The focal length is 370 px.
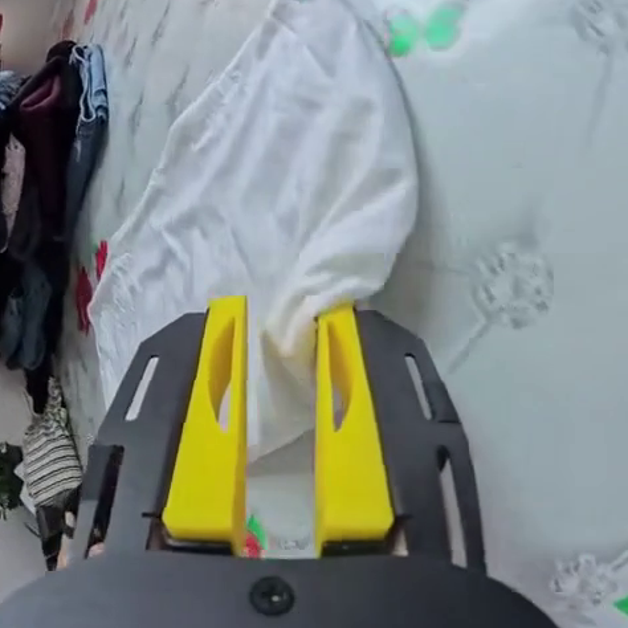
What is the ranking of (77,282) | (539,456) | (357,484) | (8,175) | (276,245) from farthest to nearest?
1. (77,282)
2. (8,175)
3. (276,245)
4. (539,456)
5. (357,484)

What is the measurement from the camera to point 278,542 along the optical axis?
0.213 m

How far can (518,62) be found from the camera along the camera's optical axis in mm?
109

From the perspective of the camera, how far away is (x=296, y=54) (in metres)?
0.169

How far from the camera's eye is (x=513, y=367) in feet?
0.411

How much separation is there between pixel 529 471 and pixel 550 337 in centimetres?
4.9

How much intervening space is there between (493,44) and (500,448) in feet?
0.501

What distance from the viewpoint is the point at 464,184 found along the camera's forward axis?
13.2cm

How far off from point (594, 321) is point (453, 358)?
0.178 ft

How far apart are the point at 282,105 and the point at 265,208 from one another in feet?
0.186

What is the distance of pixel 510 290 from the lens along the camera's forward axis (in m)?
0.124

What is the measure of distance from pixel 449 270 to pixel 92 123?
50.1 cm

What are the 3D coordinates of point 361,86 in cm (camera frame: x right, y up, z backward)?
(2.3, 9.8, -14.4)

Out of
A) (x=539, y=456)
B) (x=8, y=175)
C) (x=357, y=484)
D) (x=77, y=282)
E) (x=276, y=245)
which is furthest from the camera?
(x=77, y=282)

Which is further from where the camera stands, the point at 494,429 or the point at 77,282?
the point at 77,282

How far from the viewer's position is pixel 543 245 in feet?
0.378

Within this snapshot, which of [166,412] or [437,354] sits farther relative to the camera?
[437,354]

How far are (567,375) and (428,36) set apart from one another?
0.143 m

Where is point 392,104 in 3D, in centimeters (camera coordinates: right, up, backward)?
(3.4, 8.5, -13.8)

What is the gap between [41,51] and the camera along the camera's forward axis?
3.171ft

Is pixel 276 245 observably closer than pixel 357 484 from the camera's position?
No

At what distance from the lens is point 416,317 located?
0.151 metres

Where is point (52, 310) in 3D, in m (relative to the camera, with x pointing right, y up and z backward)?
(-0.560, 0.006, -0.672)
